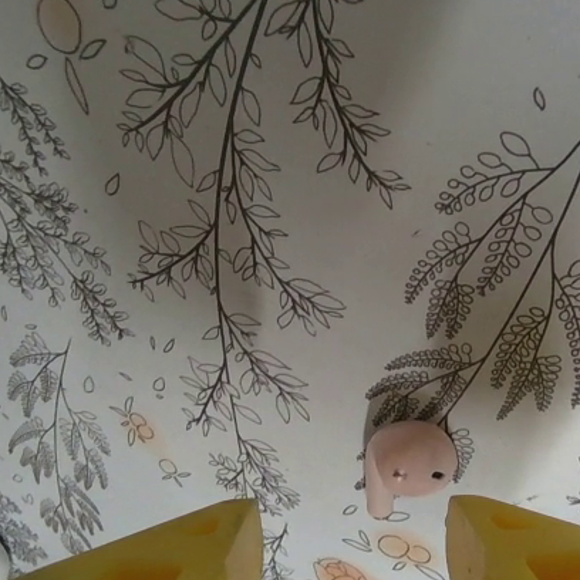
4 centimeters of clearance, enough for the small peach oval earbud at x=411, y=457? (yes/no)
Yes
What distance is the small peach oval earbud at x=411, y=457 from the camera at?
106 millimeters
